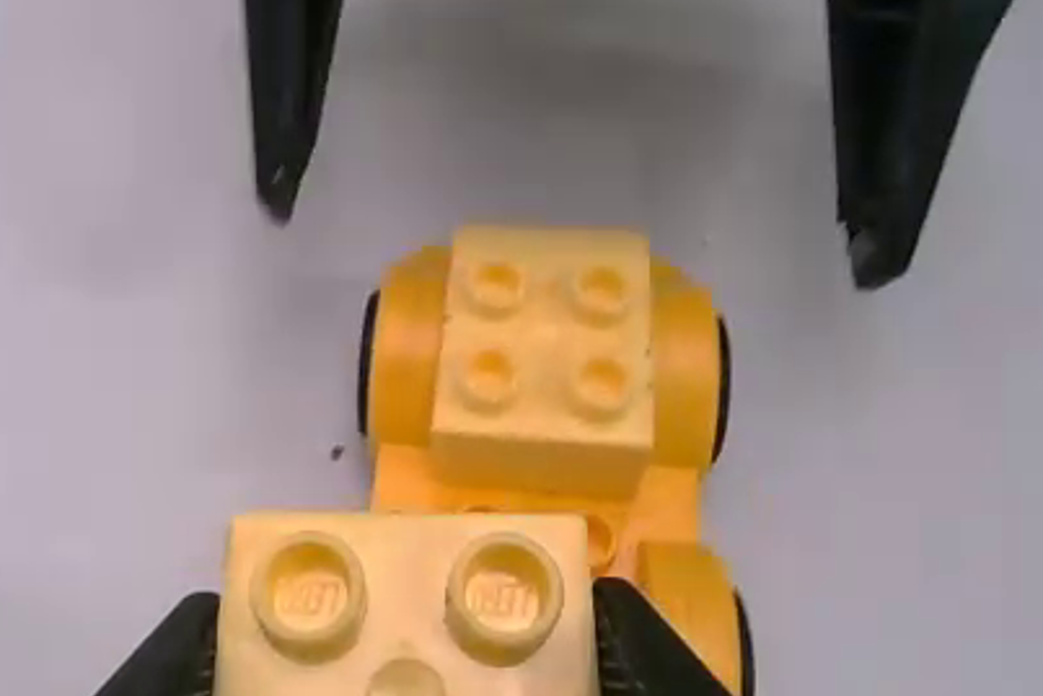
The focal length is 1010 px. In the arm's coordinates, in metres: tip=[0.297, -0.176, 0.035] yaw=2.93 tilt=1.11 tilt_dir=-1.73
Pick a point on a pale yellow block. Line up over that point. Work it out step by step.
Pale yellow block: pixel (407, 681)
Going straight down, the gripper lands at: (407, 642)
Offset right in the image ~ 0.001 m
Offset up in the image ~ -0.007 m
Image right, in the arm's axes = (cos(yaw), sin(yaw)) = (cos(2.93), sin(2.93)) = (-0.978, 0.210)
Image up, in the arm's axes = (-sin(yaw), cos(yaw)) = (-0.210, -0.978)
Move = offset right * image right + offset up * image up = 0.001 * (-0.978, 0.210) + (-0.007) * (-0.210, -0.978) = (0.000, 0.007) m
Goal = tip + move = (0.297, -0.176) + (0.000, 0.007) = (0.297, -0.169) m
Distance to move = sqrt(0.000**2 + 0.007**2) = 0.007 m
Lined up to begin with (within 0.02 m)? 0.007 < 0.02, so yes
